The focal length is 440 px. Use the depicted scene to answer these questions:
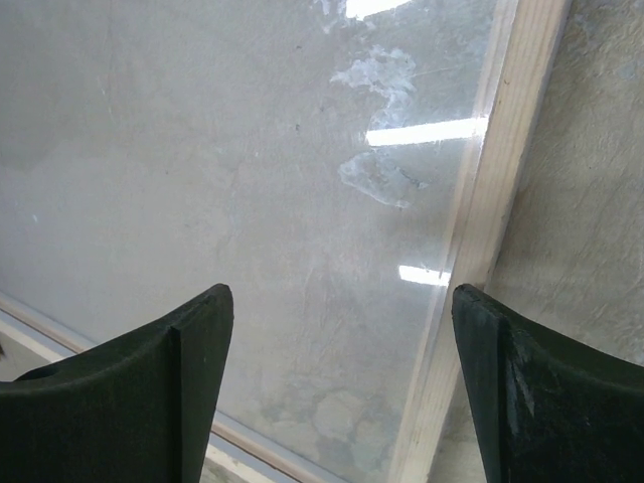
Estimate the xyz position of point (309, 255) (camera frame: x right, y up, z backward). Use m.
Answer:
(-0.006, -0.006, -0.206)

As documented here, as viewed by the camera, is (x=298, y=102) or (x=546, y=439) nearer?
(x=546, y=439)

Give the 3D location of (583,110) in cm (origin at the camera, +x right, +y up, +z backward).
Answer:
(8.1, 4.1, -13.1)

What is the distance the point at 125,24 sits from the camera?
0.696 ft

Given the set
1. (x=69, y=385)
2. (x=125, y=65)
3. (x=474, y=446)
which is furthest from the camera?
(x=125, y=65)

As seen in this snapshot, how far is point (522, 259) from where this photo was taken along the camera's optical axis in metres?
0.157

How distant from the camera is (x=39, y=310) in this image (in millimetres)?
369

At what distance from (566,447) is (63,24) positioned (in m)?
0.279

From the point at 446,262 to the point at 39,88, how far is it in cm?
25.1

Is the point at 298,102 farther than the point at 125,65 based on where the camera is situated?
No

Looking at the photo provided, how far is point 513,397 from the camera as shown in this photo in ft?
0.308

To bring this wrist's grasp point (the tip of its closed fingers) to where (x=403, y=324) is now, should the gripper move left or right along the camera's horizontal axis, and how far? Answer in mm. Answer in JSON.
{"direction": "right", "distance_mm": 29}

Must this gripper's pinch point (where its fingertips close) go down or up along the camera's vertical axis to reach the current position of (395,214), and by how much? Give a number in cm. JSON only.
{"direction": "up", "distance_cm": 2.9}

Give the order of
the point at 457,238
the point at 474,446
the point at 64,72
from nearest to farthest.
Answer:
the point at 457,238 → the point at 474,446 → the point at 64,72

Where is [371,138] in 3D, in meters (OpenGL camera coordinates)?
(0.020, 0.040, -0.170)

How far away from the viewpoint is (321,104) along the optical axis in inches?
6.90

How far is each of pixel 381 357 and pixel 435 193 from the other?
8.6 cm

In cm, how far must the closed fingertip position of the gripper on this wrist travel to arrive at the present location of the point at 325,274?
5.7

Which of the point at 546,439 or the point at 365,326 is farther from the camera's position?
the point at 365,326

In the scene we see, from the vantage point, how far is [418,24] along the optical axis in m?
0.147

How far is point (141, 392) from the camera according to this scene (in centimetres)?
8.4

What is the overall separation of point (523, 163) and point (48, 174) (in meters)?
0.285

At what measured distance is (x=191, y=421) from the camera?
11.0cm

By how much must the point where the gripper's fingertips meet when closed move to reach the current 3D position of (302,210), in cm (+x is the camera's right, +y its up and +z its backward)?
(-1.6, 3.2, -5.0)

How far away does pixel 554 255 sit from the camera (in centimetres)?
15.0

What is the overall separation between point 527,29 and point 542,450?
11.8 cm

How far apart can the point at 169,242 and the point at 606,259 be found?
21.5 cm
